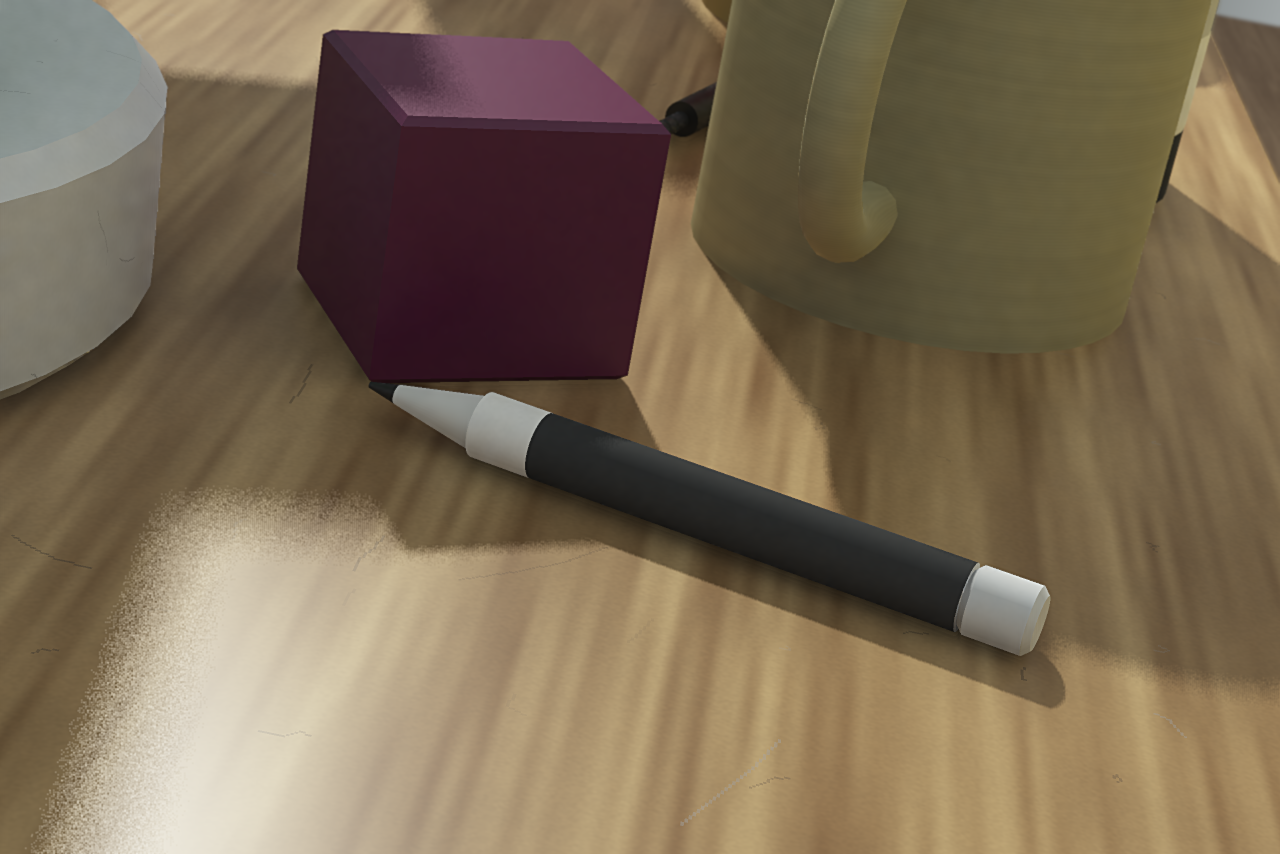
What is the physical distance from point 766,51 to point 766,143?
1.5 cm

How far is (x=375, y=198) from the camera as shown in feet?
1.069

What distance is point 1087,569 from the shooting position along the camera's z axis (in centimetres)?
31.7

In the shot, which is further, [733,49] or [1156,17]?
[733,49]

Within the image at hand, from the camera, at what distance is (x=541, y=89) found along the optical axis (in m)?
0.337

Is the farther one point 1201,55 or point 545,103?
point 1201,55

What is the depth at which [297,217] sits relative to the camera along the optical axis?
1.272 feet

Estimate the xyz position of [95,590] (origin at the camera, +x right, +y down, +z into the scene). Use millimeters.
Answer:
(-64, 19, 268)

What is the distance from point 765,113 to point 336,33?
7.8 cm

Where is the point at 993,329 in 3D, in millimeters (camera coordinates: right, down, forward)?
(59, -16, 383)

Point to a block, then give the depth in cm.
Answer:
(478, 207), 32.5 cm

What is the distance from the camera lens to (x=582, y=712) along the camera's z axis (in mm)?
262

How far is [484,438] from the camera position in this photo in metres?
0.310

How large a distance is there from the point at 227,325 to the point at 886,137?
0.110 meters

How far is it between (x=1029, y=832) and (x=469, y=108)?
0.432 feet

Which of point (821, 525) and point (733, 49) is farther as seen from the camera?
point (733, 49)

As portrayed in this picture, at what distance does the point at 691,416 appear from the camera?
1.118 ft

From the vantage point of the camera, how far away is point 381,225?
12.75 inches
